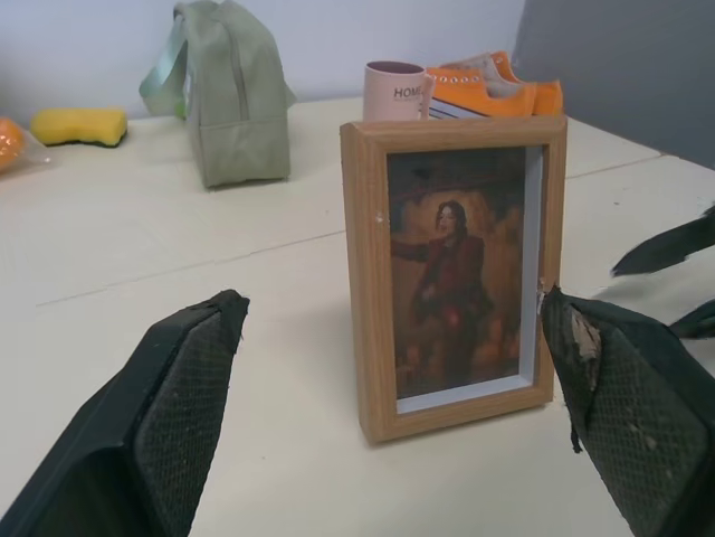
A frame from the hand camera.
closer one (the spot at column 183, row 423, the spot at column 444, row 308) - The spot at column 183, row 423.
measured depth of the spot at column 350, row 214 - 8.2 in.
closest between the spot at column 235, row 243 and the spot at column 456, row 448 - The spot at column 456, row 448.
